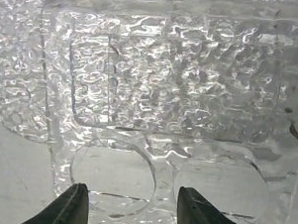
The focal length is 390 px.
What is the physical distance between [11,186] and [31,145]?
40 mm

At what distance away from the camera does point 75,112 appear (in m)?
0.250

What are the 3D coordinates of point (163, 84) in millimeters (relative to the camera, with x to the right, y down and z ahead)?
(8, -15, 230)

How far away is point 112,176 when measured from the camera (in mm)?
260

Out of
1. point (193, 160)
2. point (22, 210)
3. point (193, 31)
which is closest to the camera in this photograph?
point (193, 31)

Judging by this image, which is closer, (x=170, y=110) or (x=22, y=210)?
(x=170, y=110)

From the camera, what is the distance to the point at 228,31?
0.214m

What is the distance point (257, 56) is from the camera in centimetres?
21.5

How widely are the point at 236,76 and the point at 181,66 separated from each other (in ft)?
0.101

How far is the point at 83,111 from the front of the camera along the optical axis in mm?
249

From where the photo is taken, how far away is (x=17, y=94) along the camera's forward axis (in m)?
0.257

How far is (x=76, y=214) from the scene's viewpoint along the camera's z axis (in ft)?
0.385

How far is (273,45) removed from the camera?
21.1 centimetres

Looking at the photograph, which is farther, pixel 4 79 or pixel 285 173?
pixel 4 79

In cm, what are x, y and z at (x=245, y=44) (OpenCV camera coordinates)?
(5.1, -3.6, 21.4)

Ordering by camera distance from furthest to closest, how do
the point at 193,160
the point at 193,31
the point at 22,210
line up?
the point at 22,210, the point at 193,160, the point at 193,31

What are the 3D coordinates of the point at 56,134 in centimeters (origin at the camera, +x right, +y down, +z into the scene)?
(-6.2, 1.5, 25.9)

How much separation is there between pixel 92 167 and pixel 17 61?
0.275ft

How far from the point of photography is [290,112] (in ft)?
0.718

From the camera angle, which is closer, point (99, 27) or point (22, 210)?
point (99, 27)

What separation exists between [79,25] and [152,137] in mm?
80

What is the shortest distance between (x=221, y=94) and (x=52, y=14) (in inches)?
4.32

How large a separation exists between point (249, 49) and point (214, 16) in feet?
0.085
